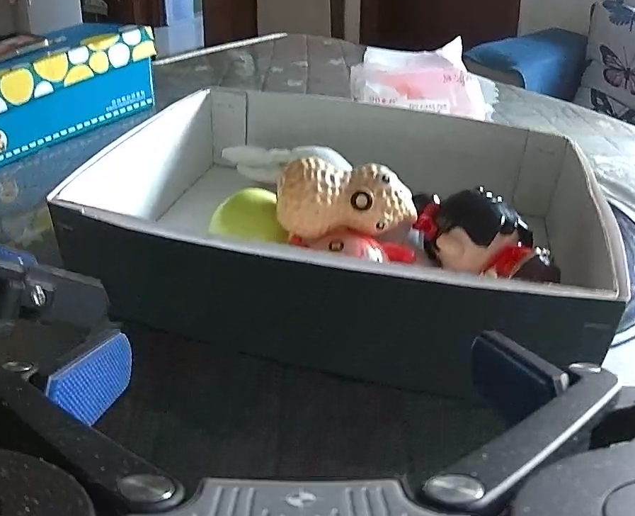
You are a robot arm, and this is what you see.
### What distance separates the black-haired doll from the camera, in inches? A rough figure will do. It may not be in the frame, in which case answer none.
Relative to the camera, the black-haired doll sits at a depth of 10 inches.

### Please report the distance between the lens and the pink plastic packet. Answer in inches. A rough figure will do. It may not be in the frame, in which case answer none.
Relative to the camera, the pink plastic packet sits at a depth of 18 inches.

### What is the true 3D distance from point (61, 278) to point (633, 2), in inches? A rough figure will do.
The real-world distance between point (61, 278) and point (633, 2) is approximately 75 inches.

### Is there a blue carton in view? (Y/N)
Y.

